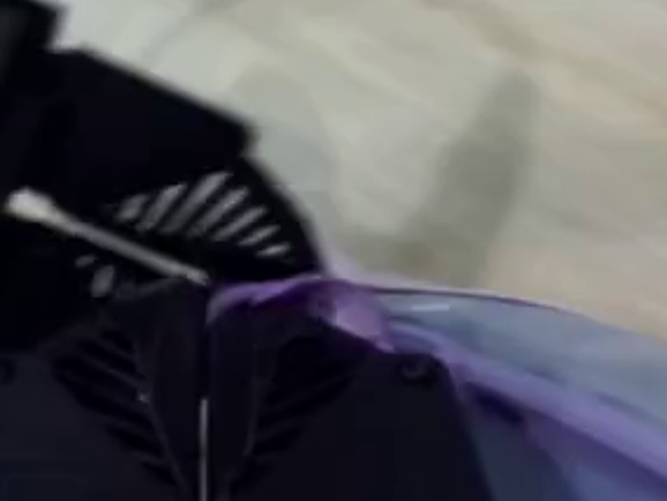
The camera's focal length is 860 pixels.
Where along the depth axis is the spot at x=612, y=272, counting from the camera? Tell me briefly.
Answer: 29.3 centimetres, roughly.
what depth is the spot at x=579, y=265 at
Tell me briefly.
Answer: I'd estimate 29.7 centimetres.
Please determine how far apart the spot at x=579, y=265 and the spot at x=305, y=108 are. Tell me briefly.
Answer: approx 12.6 centimetres
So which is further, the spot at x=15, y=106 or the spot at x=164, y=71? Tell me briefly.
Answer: The spot at x=164, y=71 is more distant.
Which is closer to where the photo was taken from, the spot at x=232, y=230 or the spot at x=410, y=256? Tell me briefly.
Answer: Pretty sure it's the spot at x=232, y=230.
